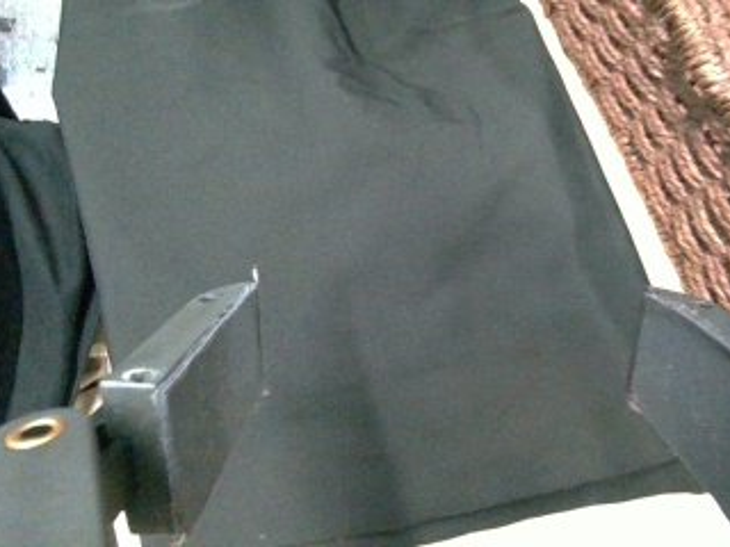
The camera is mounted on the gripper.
(1) How much more distant than the spot at x=147, y=466 is the cloth at x=370, y=263? Give it in centimeters.
Solution: Roughly 11.6 centimetres farther from the camera.
(2) Where along the depth axis is the spot at x=49, y=35, counting from the camera? Give it in centimeters.
Solution: I'd say 111.1 centimetres.
(3) Find the depth of the spot at x=468, y=53. Give it in centimeters.
Solution: Depth: 23.0 centimetres.
(4) The spot at x=683, y=315 and the spot at x=297, y=306: which one is nearer to the camera?
Solution: That would be the spot at x=683, y=315.
(5) depth of the spot at x=272, y=121
Give it in centimeters.
Solution: Looks like 20.5 centimetres.
(6) The spot at x=532, y=361 is how far from the camera? Give it in centimeters.
Solution: I'd estimate 17.5 centimetres.
(7) The cloth at x=370, y=263 to the spot at x=297, y=306, how far? Give it in centimeters.
Solution: Around 3.1 centimetres.
